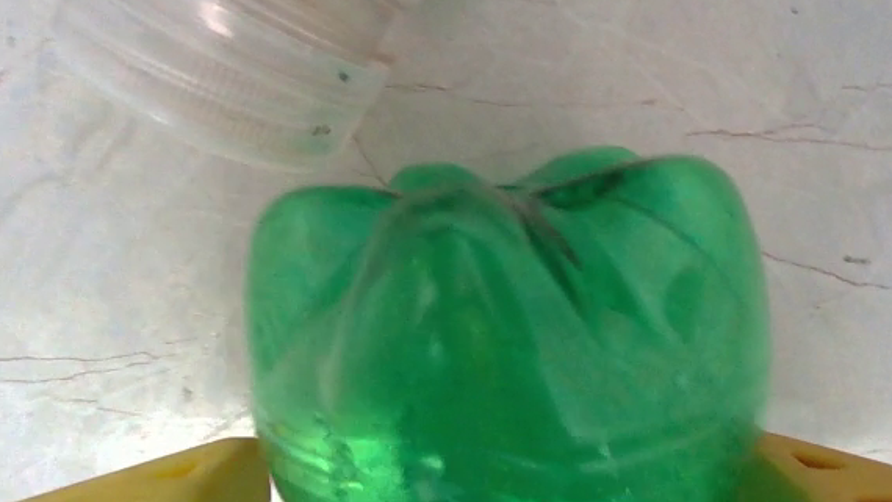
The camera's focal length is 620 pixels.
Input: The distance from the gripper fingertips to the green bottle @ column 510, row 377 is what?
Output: It's 1.0 in.
